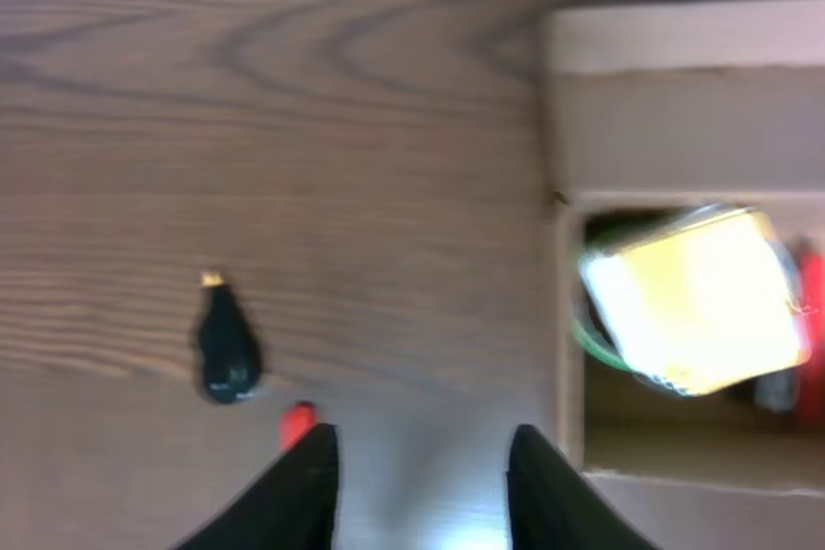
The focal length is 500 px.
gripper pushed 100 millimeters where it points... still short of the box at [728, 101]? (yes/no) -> Yes.
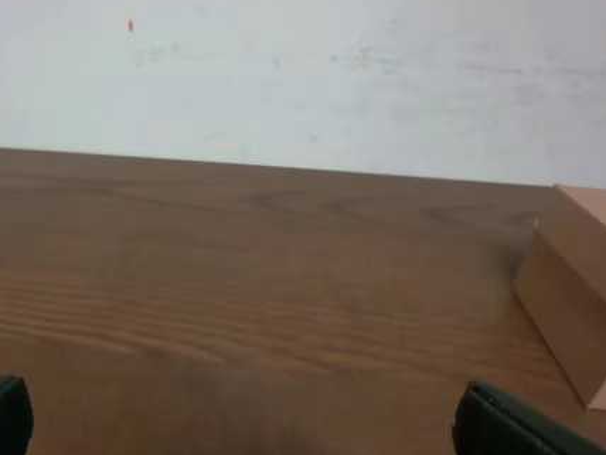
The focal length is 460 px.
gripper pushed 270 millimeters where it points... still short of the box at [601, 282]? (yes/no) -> No.
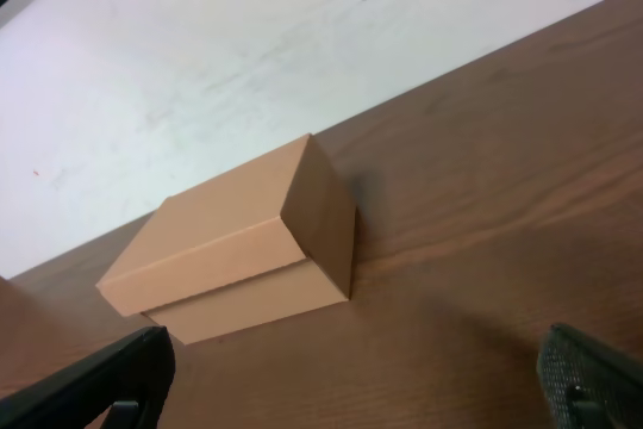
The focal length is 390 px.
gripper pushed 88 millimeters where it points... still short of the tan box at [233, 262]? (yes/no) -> Yes.
